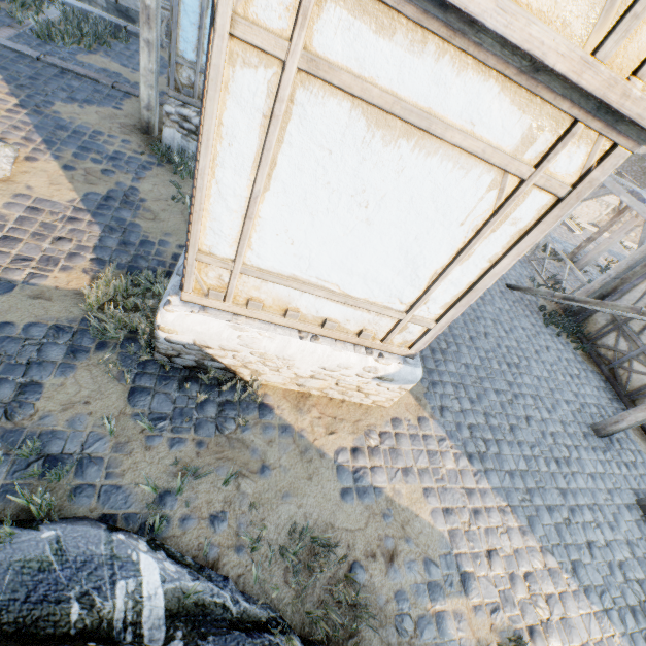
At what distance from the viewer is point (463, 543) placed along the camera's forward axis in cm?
418

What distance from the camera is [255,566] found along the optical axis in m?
3.07

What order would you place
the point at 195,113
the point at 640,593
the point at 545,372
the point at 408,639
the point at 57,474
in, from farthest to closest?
the point at 545,372, the point at 195,113, the point at 640,593, the point at 408,639, the point at 57,474

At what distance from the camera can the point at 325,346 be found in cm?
400

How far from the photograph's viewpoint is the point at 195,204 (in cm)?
277

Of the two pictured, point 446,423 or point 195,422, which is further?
point 446,423

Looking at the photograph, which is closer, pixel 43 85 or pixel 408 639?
pixel 408 639

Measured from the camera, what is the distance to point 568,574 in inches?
176

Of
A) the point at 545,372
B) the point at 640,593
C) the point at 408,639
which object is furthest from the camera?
the point at 545,372

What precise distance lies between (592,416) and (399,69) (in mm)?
8075

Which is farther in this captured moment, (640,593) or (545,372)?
(545,372)

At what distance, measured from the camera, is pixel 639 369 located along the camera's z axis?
303 inches

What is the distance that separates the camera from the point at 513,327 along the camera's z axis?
809cm

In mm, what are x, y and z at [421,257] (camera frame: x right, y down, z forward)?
(968, -645, 3230)

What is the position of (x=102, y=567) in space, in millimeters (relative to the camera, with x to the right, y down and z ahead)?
(-1771, 1962, 2636)

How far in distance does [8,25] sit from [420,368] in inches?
467

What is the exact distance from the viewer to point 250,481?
3.68 metres

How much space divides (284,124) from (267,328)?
2.12 meters

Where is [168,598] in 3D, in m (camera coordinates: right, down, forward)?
(-1.29, 2.29, 2.73)

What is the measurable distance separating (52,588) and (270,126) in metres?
3.78

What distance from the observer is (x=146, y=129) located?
7011 millimetres

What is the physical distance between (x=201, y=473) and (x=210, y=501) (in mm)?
300

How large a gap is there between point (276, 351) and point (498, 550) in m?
3.91
